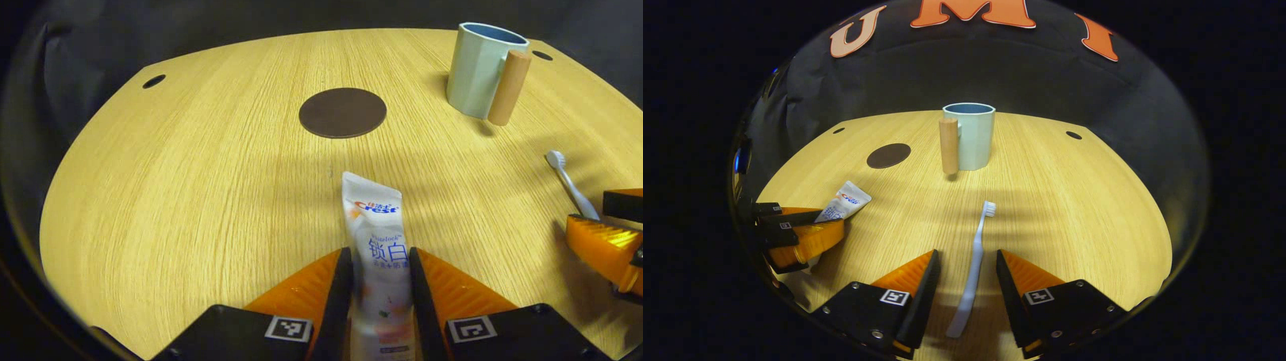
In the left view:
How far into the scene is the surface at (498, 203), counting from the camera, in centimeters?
17.2
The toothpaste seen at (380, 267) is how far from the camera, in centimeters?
12.7
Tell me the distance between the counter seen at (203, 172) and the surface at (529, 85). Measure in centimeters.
45.9
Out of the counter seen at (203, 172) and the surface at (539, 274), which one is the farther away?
counter seen at (203, 172)
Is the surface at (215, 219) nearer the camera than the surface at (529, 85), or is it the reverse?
surface at (215, 219)
